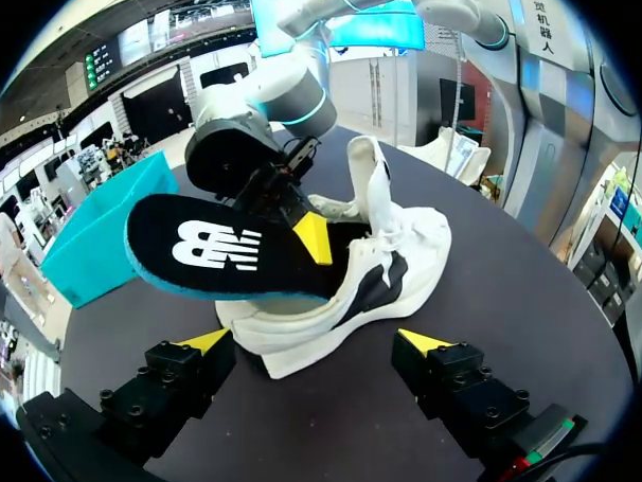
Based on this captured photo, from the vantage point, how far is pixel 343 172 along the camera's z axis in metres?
0.504

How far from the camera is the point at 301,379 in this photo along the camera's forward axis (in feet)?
0.616

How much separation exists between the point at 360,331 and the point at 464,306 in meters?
0.134

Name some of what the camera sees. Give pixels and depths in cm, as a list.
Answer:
- shoe (397, 259): 20.2 cm

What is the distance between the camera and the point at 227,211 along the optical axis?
0.128 m

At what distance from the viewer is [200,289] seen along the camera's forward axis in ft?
0.262

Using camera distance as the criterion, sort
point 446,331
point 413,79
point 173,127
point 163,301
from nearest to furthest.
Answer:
point 446,331, point 163,301, point 413,79, point 173,127

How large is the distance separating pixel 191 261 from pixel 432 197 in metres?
0.429

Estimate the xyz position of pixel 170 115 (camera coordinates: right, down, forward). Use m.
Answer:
(-4.149, -3.529, 4.456)

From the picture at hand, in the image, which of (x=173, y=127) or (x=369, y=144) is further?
(x=173, y=127)

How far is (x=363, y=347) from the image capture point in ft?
0.682

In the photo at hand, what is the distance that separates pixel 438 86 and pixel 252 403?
2112mm

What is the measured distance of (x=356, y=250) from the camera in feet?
0.532

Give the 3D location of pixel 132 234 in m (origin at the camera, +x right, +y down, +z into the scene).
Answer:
(-0.078, -0.003, 0.069)

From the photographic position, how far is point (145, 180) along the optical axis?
335 mm

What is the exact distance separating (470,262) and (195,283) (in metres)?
0.331

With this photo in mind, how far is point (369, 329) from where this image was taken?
22.3 centimetres

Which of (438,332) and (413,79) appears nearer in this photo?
(438,332)
